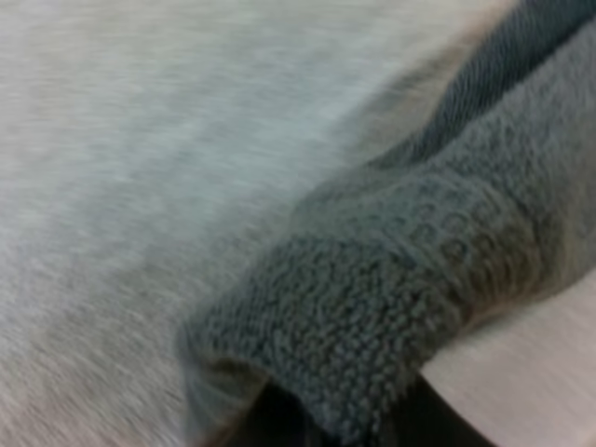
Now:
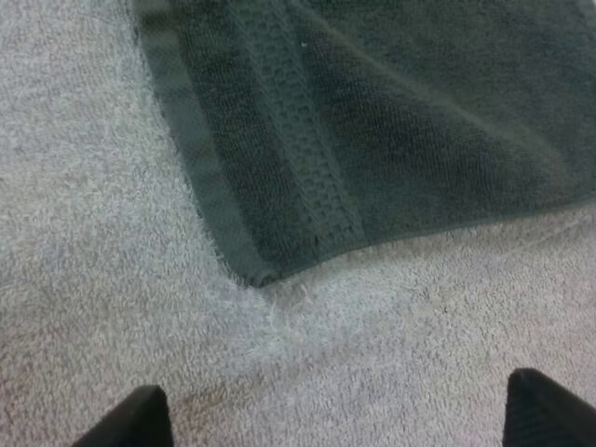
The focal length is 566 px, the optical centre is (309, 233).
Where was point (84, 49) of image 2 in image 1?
out of view
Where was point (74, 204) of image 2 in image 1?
out of view
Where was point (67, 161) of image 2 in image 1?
out of view
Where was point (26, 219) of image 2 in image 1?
out of view
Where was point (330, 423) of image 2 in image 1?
out of view
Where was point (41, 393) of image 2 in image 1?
out of view
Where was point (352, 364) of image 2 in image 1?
out of view
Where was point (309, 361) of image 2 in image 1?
out of view
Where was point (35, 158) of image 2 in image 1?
out of view
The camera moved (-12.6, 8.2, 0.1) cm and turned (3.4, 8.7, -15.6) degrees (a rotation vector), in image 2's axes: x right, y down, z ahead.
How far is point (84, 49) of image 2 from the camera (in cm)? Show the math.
In image 1: out of view, so can't triangulate
Depth ~ 25.7 cm
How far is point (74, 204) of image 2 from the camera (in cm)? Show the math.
In image 1: out of view, so can't triangulate
Depth ~ 24.5 cm
